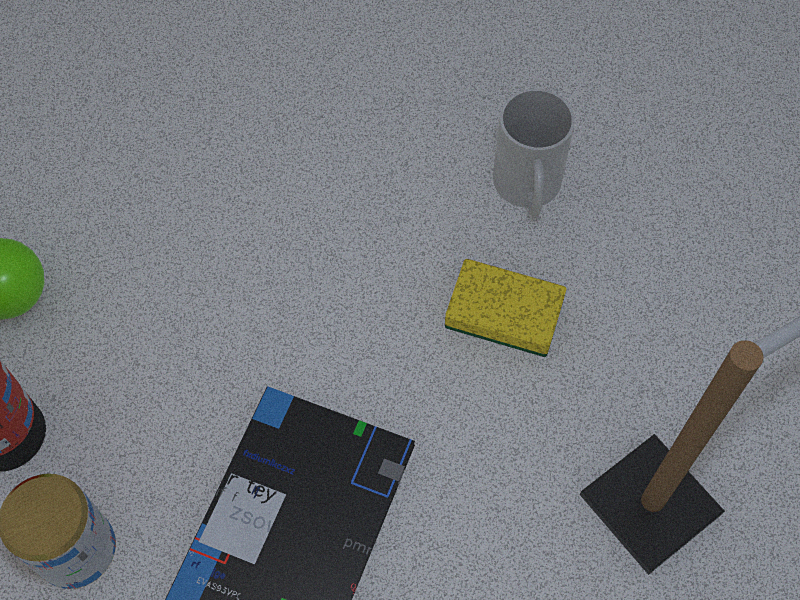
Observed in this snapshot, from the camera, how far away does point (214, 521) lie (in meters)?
1.053

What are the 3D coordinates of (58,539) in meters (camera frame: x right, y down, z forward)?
(-0.278, 0.195, 0.946)

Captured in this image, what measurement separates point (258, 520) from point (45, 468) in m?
0.211

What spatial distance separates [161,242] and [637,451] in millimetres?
521

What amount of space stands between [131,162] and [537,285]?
1.487 ft

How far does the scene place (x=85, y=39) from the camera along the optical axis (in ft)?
4.307

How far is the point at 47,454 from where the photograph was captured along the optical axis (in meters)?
1.094

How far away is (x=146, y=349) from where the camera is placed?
3.745ft

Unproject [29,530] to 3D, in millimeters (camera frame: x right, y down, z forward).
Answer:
(-303, 189, 950)

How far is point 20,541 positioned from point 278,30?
64.7cm

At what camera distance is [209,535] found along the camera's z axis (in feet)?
3.435

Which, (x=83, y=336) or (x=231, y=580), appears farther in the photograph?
(x=83, y=336)

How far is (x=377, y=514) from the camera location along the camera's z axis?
3.458 feet

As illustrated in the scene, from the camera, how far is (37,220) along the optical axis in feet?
3.963

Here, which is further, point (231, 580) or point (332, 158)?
point (332, 158)

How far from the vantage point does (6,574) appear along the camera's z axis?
3.426 ft

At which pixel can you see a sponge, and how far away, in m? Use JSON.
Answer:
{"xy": [505, 307], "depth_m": 1.127}

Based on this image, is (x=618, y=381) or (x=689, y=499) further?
(x=618, y=381)

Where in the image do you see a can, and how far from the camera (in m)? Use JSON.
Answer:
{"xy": [57, 531], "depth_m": 0.949}
